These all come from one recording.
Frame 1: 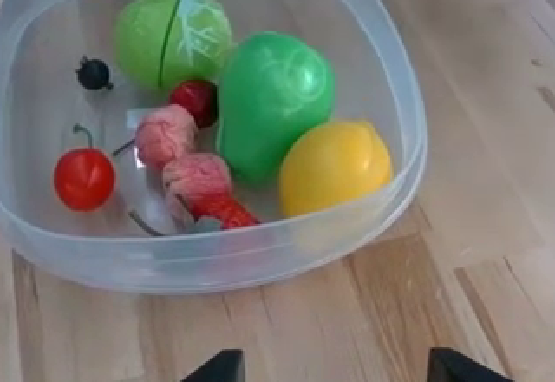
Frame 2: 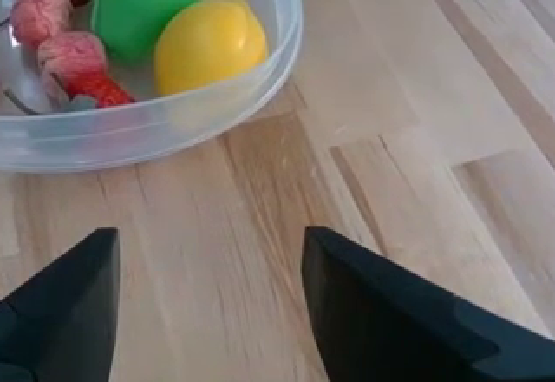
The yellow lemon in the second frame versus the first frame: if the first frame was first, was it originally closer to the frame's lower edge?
yes
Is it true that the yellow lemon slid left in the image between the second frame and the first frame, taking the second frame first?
no
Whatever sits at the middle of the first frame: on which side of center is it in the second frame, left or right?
left
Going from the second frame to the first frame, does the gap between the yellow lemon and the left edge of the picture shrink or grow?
grow
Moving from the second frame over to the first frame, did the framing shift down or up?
up
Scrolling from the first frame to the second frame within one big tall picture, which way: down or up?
down
